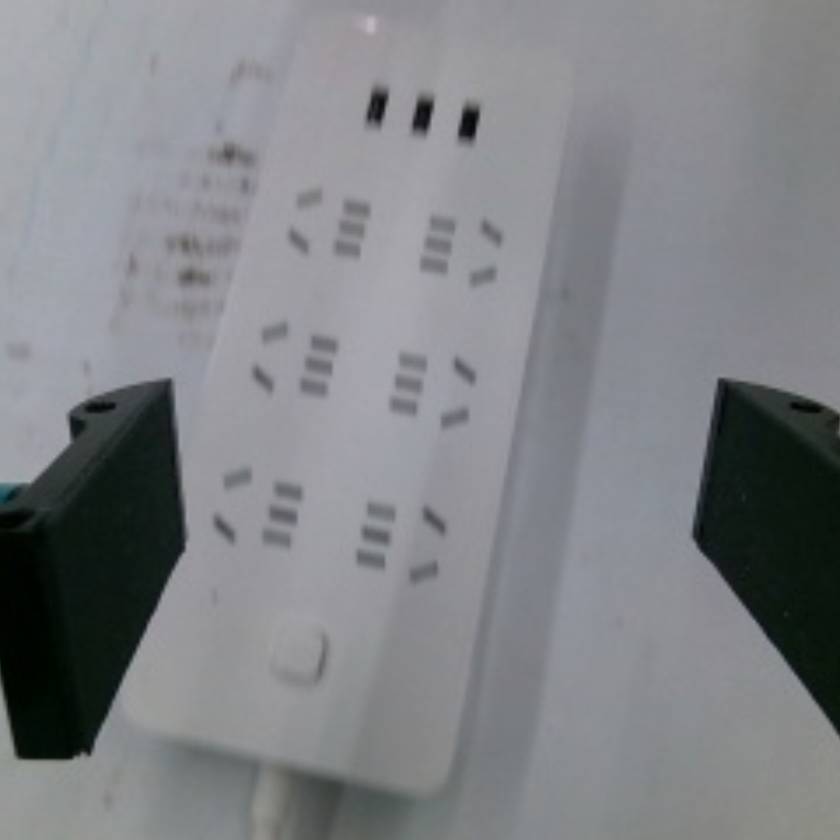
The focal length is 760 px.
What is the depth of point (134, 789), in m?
0.215
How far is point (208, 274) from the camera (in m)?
0.248
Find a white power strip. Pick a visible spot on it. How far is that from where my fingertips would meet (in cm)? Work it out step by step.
Where the fingertips would meet: pixel (439, 470), depth ~ 11.4 cm
White power strip: pixel (306, 656), depth ~ 19.4 cm
Ahead = object depth - fingertip depth = 19.4 - 11.4 = 8.0 cm
Right of the fingertips ~ -2.7 cm
Down from the fingertips ~ 5.3 cm
Straight-line distance = sqrt(ahead**2 + right**2 + down**2) = sqrt(8.0**2 + (-2.7)**2 + 5.3**2) = 10.0 cm
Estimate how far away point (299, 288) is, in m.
0.216
